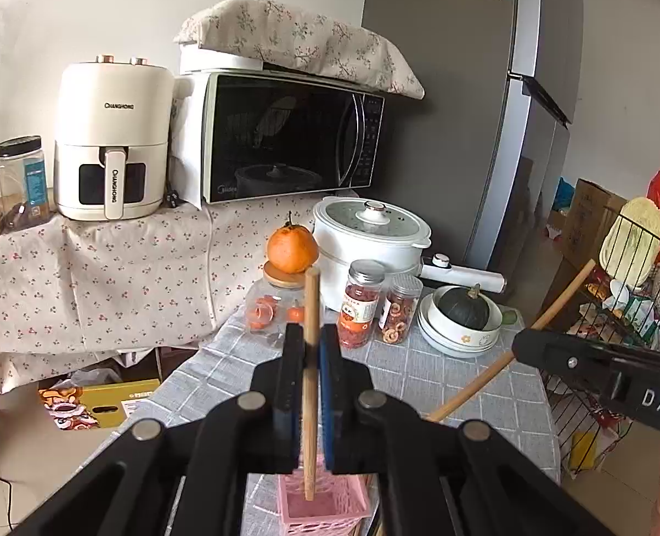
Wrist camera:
What's the depth of the spot at (577, 220) in this frame, in m? Leave out the unit. -> 1.018
Hey, which is nearer the camera, the spot at (224, 366) or the spot at (367, 140)? -> spot at (224, 366)
I'd like the distance from the camera to the spot at (369, 159). [m] Leave out the unit. -> 0.818
Checking: how far is the spot at (577, 220) from the spot at (224, 366), in m? Leave out the unit. -> 1.268
Find the distance between the spot at (185, 94) and the camera. [m] Leave out the unit. -> 0.543
